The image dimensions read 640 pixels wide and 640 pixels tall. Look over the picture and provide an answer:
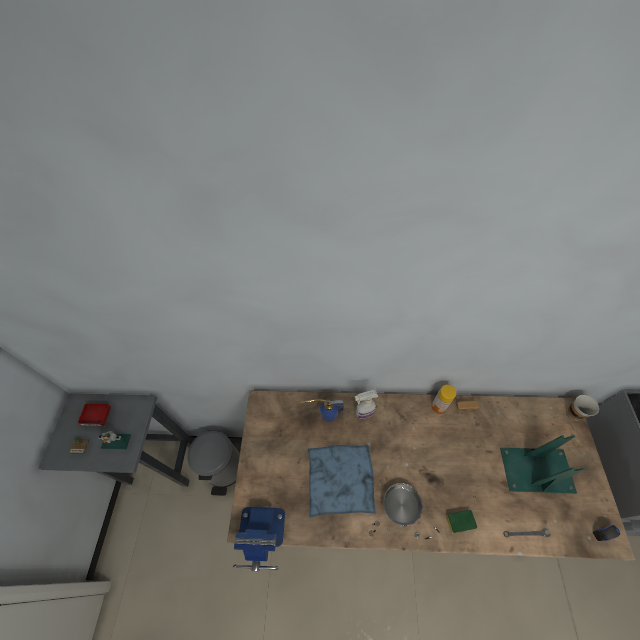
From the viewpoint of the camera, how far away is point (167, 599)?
2.071m

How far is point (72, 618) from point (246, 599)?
82.9cm

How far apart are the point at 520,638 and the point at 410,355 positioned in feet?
5.569

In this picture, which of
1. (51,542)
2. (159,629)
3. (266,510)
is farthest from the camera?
(159,629)

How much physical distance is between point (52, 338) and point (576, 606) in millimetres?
2827

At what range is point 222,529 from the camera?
7.376 feet

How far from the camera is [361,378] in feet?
5.437

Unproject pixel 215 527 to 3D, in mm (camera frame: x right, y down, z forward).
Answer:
(-619, 1230, 2255)

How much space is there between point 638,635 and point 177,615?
7.805ft

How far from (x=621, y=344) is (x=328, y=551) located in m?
1.800

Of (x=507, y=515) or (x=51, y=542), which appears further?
(x=51, y=542)

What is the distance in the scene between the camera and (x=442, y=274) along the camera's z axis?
1063 millimetres

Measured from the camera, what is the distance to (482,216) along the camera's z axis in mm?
886

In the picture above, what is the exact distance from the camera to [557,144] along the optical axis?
2.404 feet

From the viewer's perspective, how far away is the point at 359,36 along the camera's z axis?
597mm

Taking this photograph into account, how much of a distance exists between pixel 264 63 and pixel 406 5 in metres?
0.235

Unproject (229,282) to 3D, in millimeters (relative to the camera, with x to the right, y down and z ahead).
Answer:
(-268, -111, 1129)

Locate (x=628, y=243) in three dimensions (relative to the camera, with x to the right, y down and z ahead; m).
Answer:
(0.762, -0.189, 0.940)

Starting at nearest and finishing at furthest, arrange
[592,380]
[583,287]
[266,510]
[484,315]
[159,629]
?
[583,287]
[484,315]
[266,510]
[592,380]
[159,629]

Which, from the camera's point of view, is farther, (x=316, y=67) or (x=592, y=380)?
(x=592, y=380)

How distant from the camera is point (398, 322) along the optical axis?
4.184 ft

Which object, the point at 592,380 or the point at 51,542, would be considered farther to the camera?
the point at 51,542

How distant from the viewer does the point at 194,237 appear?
0.978 meters
